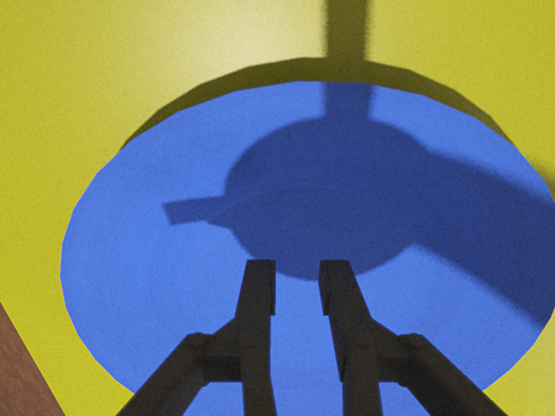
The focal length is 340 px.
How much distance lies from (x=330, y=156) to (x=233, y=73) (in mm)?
46

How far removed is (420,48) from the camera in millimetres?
118

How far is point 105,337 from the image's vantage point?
0.554ft

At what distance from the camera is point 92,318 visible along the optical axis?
0.527 feet

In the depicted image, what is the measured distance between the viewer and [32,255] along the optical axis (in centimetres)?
17.0

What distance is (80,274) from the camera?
0.146 meters

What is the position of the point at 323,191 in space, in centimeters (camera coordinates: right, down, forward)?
(1.9, -0.7, 14.4)

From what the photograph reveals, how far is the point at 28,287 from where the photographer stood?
181mm

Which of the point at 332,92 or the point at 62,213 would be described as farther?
the point at 62,213

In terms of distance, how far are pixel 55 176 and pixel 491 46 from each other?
0.176 meters

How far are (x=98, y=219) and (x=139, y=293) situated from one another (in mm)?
51

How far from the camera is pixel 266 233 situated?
0.156 meters

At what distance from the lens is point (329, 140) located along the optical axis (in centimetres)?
12.1

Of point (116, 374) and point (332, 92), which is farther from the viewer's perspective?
point (116, 374)

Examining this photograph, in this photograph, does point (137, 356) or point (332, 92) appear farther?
point (137, 356)

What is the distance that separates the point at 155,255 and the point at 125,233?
0.066 ft

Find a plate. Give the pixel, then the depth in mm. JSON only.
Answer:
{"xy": [298, 203], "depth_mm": 147}

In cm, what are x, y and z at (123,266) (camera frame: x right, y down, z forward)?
(-6.9, 2.6, 15.3)
